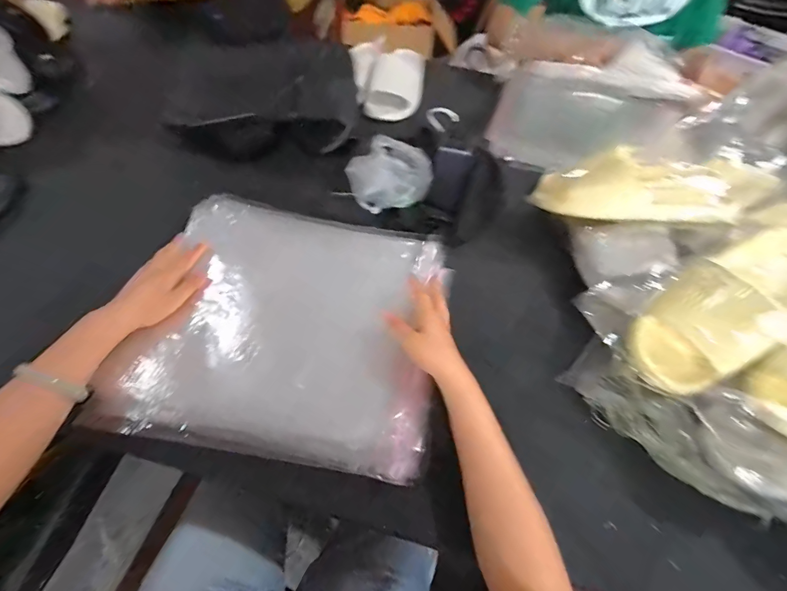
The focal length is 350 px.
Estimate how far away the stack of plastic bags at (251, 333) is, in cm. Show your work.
Edges: (91, 380), (427, 442)
True span ≈ 45.1 cm
Span in the image = √((427 − 91)² + (442 − 380)²) = 342 px
Distance = focal length × true span ÷ span in the image = 350 × 45.1 ÷ 342 = 46.2 cm
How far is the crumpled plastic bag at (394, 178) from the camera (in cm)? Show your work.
Edges: (344, 171), (432, 171)
True span ≈ 14.4 cm
Span in the image = 432 − 344 = 88 px
Distance = focal length × true span ÷ span in the image = 350 × 14.4 ÷ 88 = 57.3 cm
